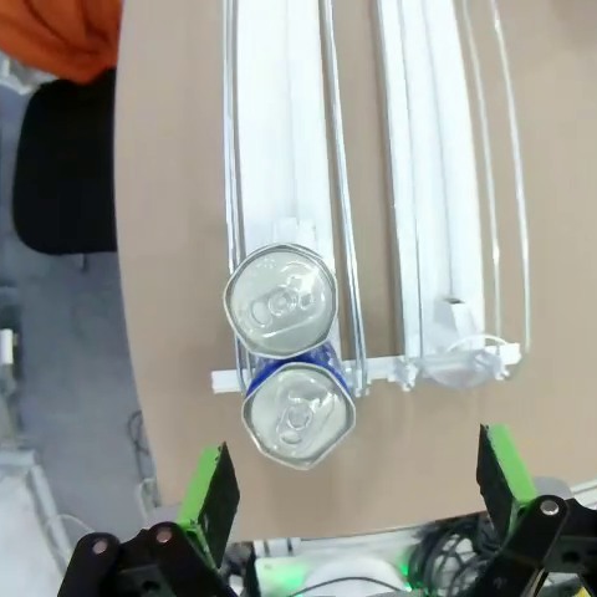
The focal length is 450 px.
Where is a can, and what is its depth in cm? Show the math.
Position in the image: (279, 297)
Edge pixels: (280, 244), (280, 357)
Span in the image = 357 - 244 = 113 px
Physical span ≈ 5.0 cm
Depth = focal length * physical span / span in the image = 450 * 5.0 / 113 = 19.9 cm
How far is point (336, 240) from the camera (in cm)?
33.4
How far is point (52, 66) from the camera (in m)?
0.67
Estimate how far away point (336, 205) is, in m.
0.33
